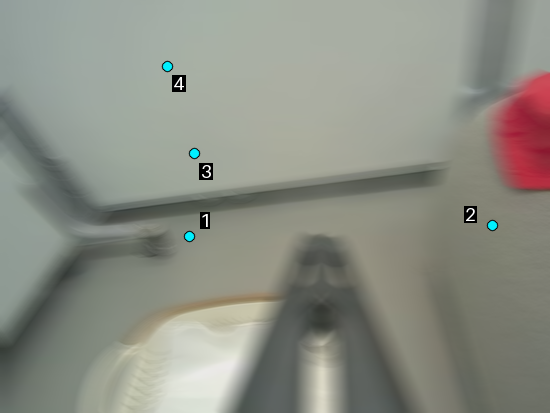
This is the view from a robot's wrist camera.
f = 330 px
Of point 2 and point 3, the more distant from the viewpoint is point 3.
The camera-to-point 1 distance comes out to 91 cm.
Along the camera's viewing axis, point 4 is 72 cm out.
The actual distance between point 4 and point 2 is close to 67 cm.
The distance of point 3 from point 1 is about 23 cm.
